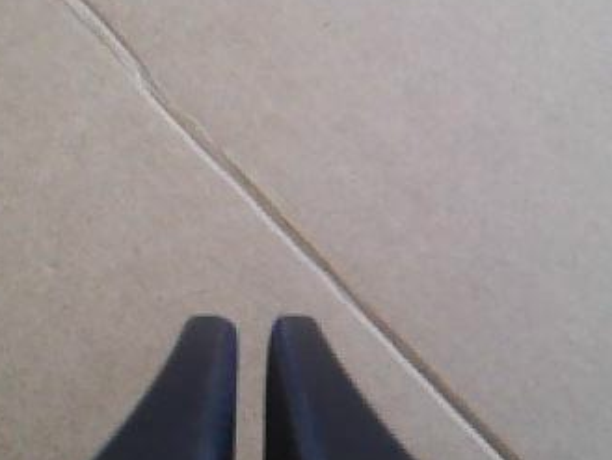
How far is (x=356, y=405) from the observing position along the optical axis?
0.321 feet

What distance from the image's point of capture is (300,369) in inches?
4.06

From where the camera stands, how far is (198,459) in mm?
86

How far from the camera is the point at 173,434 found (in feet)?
0.294
